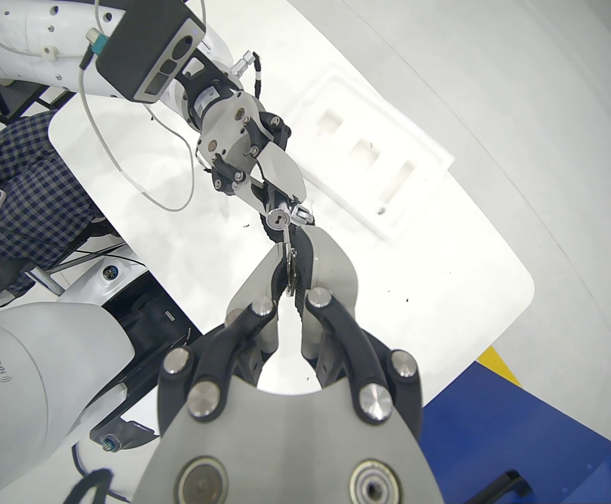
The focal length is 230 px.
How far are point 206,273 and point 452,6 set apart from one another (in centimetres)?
189.4

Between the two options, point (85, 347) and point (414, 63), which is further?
point (414, 63)

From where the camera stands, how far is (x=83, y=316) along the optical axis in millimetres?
382

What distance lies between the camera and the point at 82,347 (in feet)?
1.108

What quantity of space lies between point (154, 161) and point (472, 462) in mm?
824

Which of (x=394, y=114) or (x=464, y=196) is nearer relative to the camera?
(x=394, y=114)

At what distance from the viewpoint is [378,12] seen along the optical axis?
1.138 meters

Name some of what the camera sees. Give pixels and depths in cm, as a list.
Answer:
- keyhole (278, 218): 18.1 cm
- key (289, 258): 11.5 cm
- white foam tray (376, 157): 44.2 cm

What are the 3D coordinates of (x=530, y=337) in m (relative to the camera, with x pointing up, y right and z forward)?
(-0.471, 1.175, 1.054)

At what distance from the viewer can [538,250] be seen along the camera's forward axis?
1068 millimetres

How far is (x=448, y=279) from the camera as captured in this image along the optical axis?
470mm

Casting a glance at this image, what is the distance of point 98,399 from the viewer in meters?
0.345

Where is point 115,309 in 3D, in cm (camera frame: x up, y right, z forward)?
(-22.1, -61.6, 74.8)

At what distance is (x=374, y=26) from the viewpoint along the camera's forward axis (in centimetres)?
113.3

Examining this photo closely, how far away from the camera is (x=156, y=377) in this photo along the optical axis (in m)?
0.715

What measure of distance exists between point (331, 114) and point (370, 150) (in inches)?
4.11

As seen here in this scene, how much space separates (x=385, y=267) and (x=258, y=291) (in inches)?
16.67

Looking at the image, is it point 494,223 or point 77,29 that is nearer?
point 77,29
